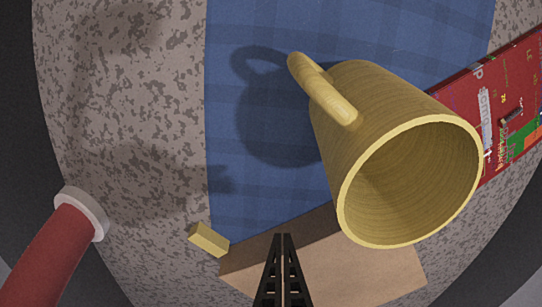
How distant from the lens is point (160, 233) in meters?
0.287

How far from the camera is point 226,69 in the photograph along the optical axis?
182mm

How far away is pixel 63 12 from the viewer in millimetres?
149

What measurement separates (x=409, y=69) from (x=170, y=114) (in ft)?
0.677

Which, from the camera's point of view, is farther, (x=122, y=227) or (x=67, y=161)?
(x=122, y=227)

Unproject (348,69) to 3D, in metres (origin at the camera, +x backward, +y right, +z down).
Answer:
(-0.154, 0.052, -0.056)

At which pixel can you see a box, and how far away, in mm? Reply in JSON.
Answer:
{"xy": [328, 266], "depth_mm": 238}

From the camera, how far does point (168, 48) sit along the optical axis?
173mm

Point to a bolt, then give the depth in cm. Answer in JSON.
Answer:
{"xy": [508, 117], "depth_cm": 17.2}

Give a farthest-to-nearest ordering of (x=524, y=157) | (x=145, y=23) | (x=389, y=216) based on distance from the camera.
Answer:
1. (x=524, y=157)
2. (x=145, y=23)
3. (x=389, y=216)

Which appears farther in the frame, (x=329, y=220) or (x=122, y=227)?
(x=122, y=227)

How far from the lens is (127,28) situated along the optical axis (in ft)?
0.534

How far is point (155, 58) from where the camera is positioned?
0.581 ft

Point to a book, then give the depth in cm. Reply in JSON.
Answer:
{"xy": [504, 94], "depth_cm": 16.6}

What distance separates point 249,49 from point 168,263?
0.314 metres

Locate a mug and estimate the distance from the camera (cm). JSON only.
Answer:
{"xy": [401, 168], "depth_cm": 16.1}

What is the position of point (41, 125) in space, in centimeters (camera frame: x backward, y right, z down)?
(-91.1, -120.5, -12.3)

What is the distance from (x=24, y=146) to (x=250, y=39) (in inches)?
66.49

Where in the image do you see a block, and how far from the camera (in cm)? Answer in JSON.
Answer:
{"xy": [208, 240], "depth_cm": 25.9}

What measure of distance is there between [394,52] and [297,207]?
0.173 m

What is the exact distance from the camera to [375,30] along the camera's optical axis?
0.529ft

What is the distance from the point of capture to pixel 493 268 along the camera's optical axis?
5.275ft
